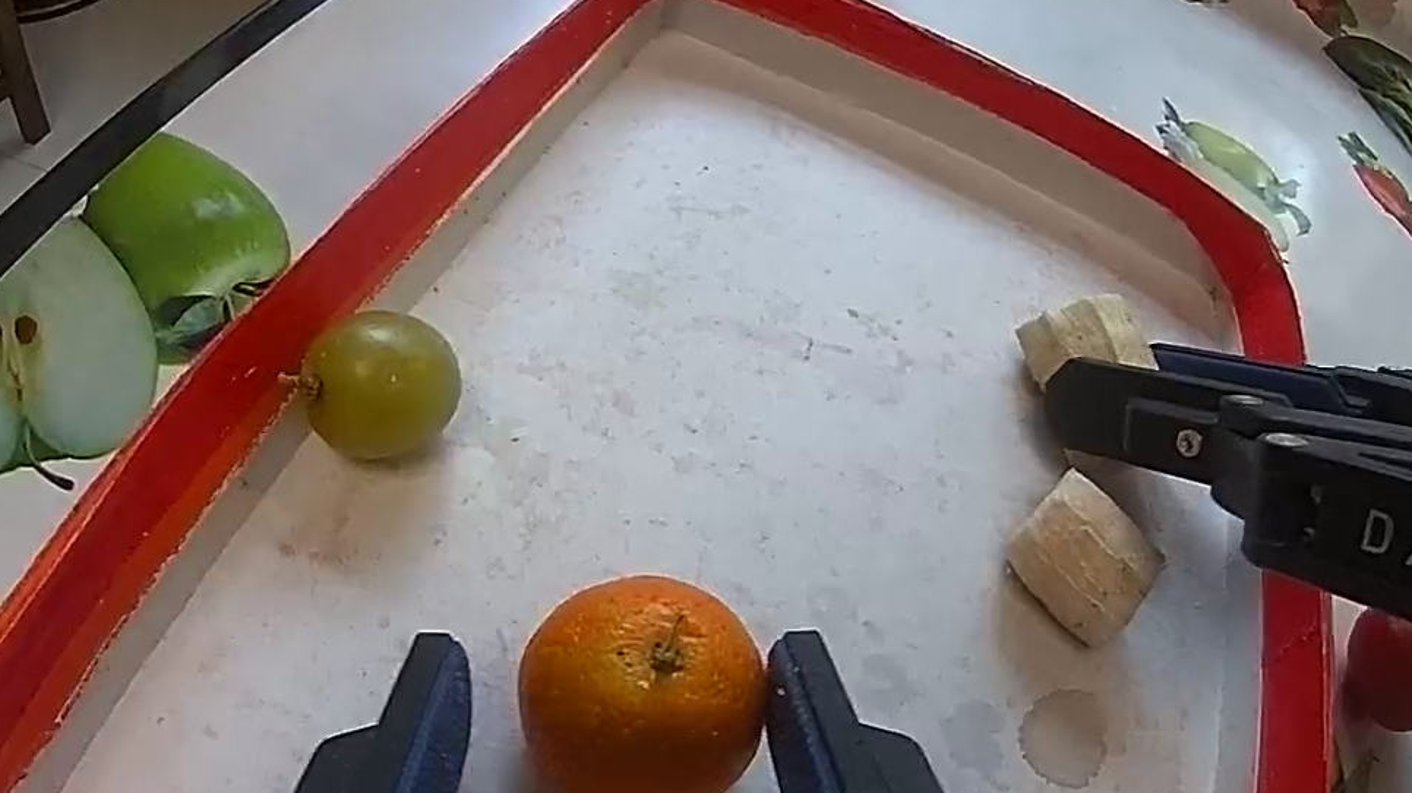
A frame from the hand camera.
Q1. The arm must reach the green fruit @ <384, 388>, starting from the orange @ <643, 695>; which direction across the image is that, right or left?
A1. left

Q2. A robot computes the horizontal offset from the green fruit @ <384, 388> to the orange @ <643, 695> in image pixels, with x increasing rightward. Is that offset negative or positive?
A2. positive

Q3. Suppose the right side of the image were blacked out. Would the part of the red-rimmed tray @ <948, 62> be hidden?
A3. yes

Q4. With y measured upward from the image's bottom edge, is the y of the orange @ <643, 695> less than the y of the green fruit @ <384, 388>?
A4. yes

